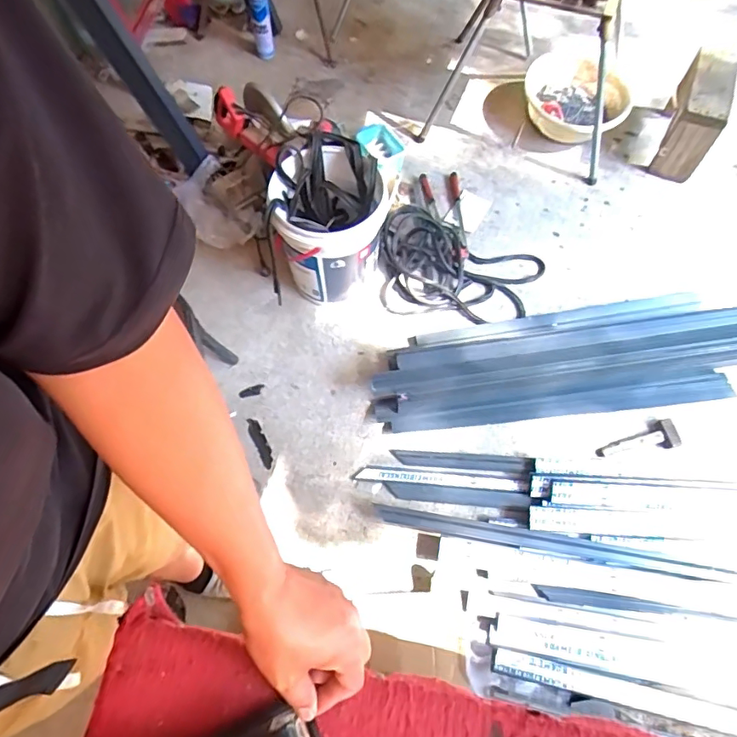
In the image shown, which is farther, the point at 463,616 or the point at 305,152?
the point at 305,152

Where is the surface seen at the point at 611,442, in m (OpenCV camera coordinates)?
(0.687, 0.211, 1.474)

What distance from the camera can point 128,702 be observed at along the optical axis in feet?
1.587

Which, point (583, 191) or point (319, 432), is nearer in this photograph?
point (319, 432)

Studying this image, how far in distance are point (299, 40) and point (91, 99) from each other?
2.419 meters

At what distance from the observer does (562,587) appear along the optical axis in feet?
4.257

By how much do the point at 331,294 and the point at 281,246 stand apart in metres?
0.232

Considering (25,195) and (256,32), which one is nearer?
(25,195)

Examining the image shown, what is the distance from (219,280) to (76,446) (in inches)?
49.60

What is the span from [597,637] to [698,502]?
0.449 meters

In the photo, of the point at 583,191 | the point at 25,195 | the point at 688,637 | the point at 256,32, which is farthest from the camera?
the point at 256,32

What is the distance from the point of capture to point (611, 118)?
1.973 metres

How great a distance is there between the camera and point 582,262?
5.748 feet

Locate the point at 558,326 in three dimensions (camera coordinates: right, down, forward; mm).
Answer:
(575, -127, 1575)

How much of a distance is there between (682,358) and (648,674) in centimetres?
83.4

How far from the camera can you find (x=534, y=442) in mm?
1464

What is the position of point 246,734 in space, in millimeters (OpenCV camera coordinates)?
(-109, 328, 467)

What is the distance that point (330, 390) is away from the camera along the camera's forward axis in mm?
1535

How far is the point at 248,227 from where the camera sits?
1.703 metres

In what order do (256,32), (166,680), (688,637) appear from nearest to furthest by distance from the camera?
(166,680)
(688,637)
(256,32)

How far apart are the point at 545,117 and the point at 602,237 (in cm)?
52.8

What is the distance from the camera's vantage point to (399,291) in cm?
166.7

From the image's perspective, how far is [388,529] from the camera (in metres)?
1.371
